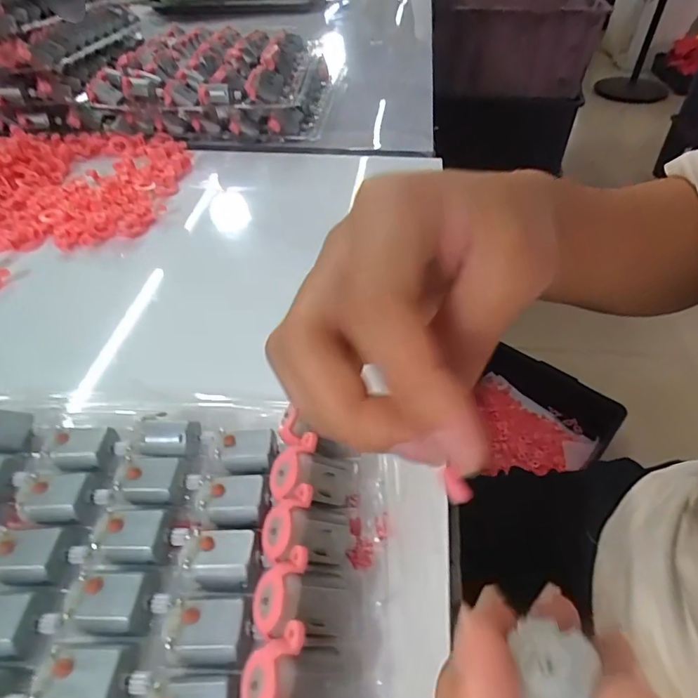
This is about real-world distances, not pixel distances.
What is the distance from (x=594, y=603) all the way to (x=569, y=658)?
251mm

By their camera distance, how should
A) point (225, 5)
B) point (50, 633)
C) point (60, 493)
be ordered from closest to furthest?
point (50, 633), point (60, 493), point (225, 5)

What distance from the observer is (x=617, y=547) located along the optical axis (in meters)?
0.308

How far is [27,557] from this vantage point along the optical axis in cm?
16.9

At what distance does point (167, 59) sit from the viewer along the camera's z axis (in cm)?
45.8

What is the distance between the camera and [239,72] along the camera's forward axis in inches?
17.70

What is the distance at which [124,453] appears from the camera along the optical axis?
0.672ft

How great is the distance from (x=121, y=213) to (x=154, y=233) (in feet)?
0.084

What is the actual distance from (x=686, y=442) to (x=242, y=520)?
1152 mm

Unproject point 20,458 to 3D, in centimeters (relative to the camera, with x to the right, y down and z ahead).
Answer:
(-14.0, 4.7, 20.1)

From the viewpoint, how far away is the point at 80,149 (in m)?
0.424

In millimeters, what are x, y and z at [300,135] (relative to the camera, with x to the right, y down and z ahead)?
(-46, -201, 446)

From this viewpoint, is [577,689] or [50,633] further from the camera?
[50,633]

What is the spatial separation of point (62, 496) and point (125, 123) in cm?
39.9

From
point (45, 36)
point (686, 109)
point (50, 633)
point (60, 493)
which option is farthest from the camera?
point (686, 109)

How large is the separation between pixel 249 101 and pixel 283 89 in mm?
42

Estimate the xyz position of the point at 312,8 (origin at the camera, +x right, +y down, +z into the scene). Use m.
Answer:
(-0.071, -0.655, 0.908)

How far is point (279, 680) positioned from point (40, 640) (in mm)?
87

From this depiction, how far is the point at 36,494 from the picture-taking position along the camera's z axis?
0.606 feet

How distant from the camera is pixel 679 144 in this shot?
6.431 ft

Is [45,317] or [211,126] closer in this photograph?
[45,317]

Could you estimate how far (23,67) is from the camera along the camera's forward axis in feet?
1.362

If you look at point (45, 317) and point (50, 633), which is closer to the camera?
point (50, 633)
